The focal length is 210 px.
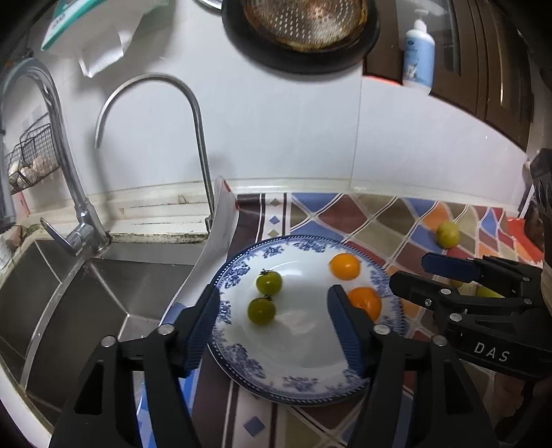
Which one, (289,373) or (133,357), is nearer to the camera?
(133,357)

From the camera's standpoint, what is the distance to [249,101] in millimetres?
269

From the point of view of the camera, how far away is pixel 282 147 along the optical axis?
1.034 feet

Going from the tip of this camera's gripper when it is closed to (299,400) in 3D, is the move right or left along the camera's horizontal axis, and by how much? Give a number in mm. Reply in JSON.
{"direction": "right", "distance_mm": 21}

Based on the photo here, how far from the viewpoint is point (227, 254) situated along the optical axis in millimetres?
282

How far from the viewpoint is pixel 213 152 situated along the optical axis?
12.58 inches

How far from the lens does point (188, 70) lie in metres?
0.230

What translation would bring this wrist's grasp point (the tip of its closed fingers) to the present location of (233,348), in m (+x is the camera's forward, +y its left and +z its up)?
(0.041, 0.036, -0.070)

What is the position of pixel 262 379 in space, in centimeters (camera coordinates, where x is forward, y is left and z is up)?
(14.8, 1.0, -12.1)

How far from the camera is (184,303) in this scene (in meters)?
0.209

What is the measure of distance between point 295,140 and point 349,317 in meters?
0.289

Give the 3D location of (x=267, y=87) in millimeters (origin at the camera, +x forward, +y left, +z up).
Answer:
(255, 9, 214)

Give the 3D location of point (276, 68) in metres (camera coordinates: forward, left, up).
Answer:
(0.231, -0.003, 0.234)

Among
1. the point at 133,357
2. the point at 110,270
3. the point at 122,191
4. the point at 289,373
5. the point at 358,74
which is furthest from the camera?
the point at 122,191

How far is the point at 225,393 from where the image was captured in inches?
5.65

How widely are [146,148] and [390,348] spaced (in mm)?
414

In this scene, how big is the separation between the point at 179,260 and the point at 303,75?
33.6 centimetres

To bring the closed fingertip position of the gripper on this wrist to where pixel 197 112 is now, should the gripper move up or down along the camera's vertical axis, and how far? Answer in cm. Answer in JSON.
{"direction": "up", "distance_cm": 17.0}

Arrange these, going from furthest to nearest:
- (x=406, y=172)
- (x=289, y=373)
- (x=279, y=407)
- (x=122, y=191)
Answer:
(x=122, y=191), (x=406, y=172), (x=289, y=373), (x=279, y=407)

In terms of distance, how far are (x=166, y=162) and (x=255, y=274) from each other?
0.254 meters

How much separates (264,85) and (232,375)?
352 mm

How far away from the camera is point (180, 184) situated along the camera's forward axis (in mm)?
352

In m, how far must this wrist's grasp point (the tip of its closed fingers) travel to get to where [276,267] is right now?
0.131

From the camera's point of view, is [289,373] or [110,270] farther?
[110,270]

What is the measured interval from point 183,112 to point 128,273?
0.274 meters

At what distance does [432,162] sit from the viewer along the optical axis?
1.015 ft

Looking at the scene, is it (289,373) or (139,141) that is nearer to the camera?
(289,373)
